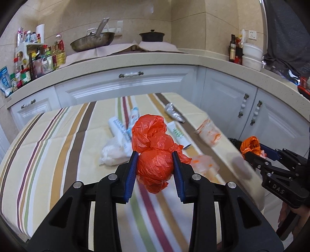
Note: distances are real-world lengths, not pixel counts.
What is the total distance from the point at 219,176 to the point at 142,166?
0.528 ft

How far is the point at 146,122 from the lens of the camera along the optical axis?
14.3 cm

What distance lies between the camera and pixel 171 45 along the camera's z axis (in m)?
0.69

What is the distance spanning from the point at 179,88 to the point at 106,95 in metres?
0.42

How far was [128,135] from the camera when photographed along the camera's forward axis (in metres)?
0.24

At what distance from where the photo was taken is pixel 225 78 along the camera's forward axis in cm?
50.1

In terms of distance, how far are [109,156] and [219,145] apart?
0.771ft

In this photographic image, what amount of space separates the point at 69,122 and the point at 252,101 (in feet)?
2.37

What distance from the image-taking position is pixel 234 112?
19.67 inches

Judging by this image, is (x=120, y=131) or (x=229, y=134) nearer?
(x=120, y=131)

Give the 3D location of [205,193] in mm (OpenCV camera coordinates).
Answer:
(30, 42, 60)

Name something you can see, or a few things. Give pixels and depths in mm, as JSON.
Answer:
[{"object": "striped-cloth desk", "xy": [57, 147], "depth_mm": 233}, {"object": "crumpled red plastic bag", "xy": [152, 155], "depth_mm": 107}]

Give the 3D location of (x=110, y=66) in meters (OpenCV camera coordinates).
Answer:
(-0.202, -0.263, 0.462)

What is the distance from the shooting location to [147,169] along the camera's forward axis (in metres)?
0.10

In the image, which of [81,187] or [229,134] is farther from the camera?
[229,134]

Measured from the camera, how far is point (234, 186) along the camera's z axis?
61 millimetres

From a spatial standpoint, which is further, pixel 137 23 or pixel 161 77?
pixel 137 23

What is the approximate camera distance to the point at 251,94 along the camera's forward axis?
381 mm
